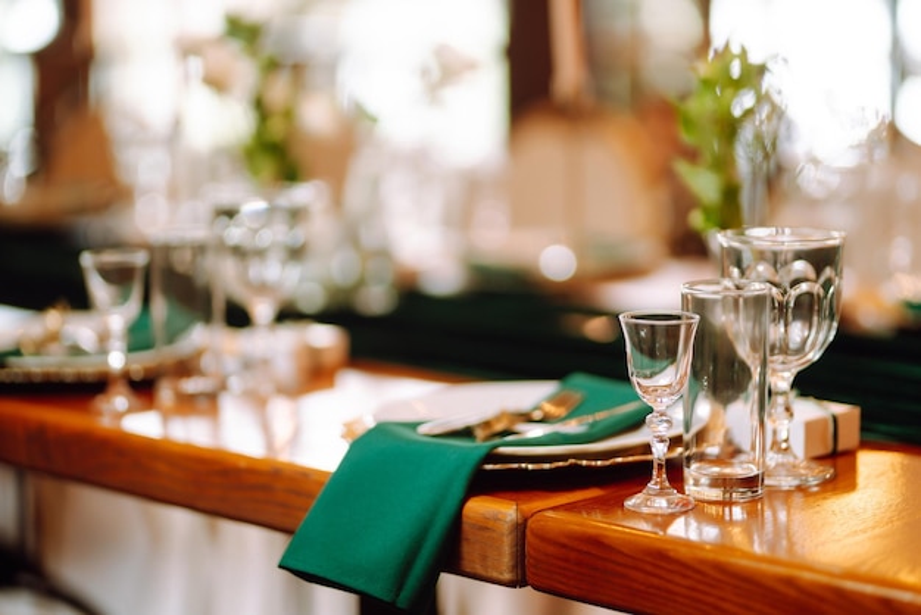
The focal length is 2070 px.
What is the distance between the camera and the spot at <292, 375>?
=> 1.97 meters
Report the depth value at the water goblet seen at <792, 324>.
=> 1.51 meters
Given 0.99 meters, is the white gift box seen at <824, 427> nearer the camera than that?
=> no
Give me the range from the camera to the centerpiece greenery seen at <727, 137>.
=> 1.64 meters
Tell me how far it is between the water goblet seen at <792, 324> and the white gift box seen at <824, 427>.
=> 0.11 meters
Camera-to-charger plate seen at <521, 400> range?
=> 1.70 meters
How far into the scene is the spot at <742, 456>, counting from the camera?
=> 1.48 meters
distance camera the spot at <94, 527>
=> 1.97 meters
